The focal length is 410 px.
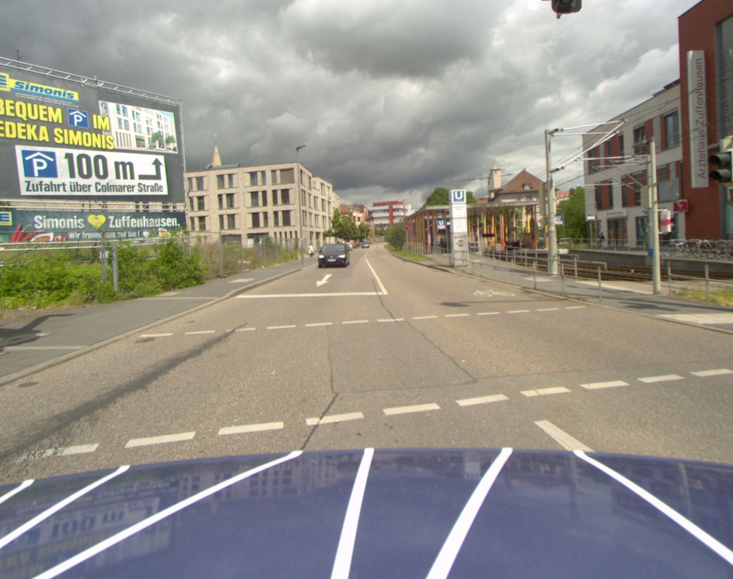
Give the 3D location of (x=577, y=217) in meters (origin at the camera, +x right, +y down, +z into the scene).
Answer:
(32.41, -11.16, 61.40)

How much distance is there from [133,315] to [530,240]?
46228 millimetres

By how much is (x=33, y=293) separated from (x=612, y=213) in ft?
143

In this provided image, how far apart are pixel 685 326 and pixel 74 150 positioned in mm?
17536

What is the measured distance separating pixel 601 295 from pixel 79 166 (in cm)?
1706

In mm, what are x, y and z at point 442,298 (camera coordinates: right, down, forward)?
(2202, 201, 11849)

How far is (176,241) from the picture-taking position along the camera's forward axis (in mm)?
13686

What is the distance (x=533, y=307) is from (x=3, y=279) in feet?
47.6

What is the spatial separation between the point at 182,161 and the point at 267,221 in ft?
165

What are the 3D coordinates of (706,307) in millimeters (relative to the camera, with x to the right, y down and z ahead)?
(7547, 366, 9070)

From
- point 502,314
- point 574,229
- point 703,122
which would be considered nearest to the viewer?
point 502,314

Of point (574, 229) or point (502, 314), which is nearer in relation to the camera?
point (502, 314)

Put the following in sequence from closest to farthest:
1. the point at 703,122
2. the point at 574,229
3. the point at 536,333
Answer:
the point at 536,333 → the point at 703,122 → the point at 574,229

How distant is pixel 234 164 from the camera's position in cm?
6593

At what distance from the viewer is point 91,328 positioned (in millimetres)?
8516

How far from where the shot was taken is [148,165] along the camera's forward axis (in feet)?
50.3

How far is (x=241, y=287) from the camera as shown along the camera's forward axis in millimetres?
14372

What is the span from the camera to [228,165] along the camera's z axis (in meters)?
66.4

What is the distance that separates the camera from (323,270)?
2315cm

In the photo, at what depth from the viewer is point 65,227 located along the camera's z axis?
13.6 m

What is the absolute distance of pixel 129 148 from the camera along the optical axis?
1471 centimetres

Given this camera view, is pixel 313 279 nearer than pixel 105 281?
No

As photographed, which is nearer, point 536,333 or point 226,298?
point 536,333
